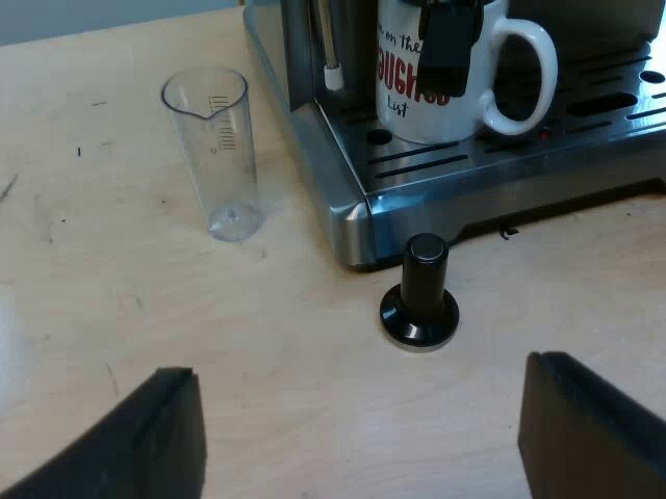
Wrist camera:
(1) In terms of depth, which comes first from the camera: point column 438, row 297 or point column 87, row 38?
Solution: Point column 438, row 297
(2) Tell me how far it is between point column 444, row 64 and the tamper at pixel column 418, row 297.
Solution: 0.154 meters
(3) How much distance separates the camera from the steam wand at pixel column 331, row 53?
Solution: 0.419 meters
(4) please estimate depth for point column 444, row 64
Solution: 0.247 meters
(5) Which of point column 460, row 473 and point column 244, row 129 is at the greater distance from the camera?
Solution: Point column 244, row 129
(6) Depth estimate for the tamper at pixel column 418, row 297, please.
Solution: 0.366 meters
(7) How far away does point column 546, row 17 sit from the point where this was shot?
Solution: 0.481 meters
